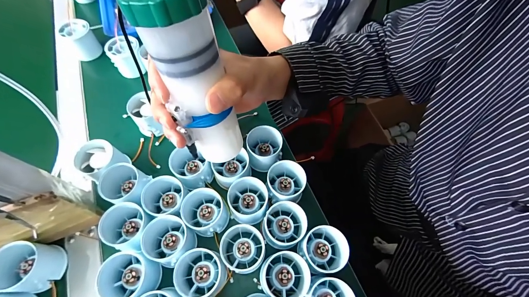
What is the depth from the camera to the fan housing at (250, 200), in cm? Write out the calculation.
Opposite edges: (248, 176), (248, 224)
Actual span parallel to the image plane ≈ 6.5 cm
Span in the image = 224 − 176 = 48 px
Focal length ≈ 250 px
Distance from the camera = focal length × actual span / span in the image = 250 × 6.5 / 48 = 33.9 cm
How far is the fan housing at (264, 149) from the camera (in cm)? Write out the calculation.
Opposite edges: (264, 125), (264, 172)
Actual span parallel to the image plane ≈ 7.1 cm
Span in the image = 172 − 125 = 47 px
Distance from the camera = focal length × actual span / span in the image = 250 × 7.1 / 47 = 37.8 cm
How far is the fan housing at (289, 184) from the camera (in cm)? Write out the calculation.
Opposite edges: (286, 159), (286, 200)
Actual span parallel to the image plane ≈ 5.8 cm
Span in the image = 200 − 159 = 41 px
Distance from the camera = focal length × actual span / span in the image = 250 × 5.8 / 41 = 35.4 cm
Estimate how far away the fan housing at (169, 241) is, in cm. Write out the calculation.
Opposite edges: (147, 257), (184, 223)
Actual span parallel to the image plane ≈ 6.3 cm
Span in the image = √((184 − 147)² + (257 − 223)²) = 50 px
Distance from the camera = focal length × actual span / span in the image = 250 × 6.3 / 50 = 31.5 cm
